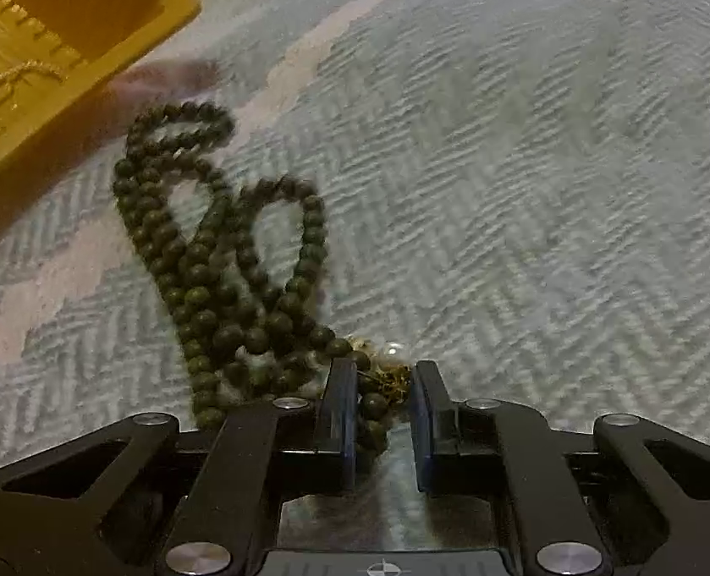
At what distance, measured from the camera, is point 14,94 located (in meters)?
0.288

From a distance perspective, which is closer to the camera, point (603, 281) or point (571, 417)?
point (571, 417)

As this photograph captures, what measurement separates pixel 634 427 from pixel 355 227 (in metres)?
0.148

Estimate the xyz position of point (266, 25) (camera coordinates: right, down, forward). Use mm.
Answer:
(-51, -147, 337)

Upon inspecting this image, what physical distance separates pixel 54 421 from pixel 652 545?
0.153 metres

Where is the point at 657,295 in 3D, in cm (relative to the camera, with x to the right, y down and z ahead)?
(8.7, 0.4, 16.9)

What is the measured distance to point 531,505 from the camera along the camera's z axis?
0.225ft

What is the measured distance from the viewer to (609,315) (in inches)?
6.64

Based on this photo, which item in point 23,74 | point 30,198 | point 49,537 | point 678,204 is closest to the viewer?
point 49,537

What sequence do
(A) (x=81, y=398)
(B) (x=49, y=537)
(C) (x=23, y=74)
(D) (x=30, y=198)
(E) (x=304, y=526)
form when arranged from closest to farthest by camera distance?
(B) (x=49, y=537) < (E) (x=304, y=526) < (A) (x=81, y=398) < (D) (x=30, y=198) < (C) (x=23, y=74)

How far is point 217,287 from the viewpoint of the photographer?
19.3 cm

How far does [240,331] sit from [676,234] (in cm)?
13.9

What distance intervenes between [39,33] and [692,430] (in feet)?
1.188

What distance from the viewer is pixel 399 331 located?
18.2cm

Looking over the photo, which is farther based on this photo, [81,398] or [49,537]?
[81,398]

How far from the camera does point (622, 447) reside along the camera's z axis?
0.080m

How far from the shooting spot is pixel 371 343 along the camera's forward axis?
0.179 meters

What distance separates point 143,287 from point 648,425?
166 millimetres

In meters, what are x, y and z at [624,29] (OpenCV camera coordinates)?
(0.142, -0.134, 0.294)

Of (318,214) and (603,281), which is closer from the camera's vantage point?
(603,281)

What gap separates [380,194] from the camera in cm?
23.3

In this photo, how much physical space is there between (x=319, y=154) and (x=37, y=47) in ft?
0.626

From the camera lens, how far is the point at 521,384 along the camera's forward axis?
0.157m
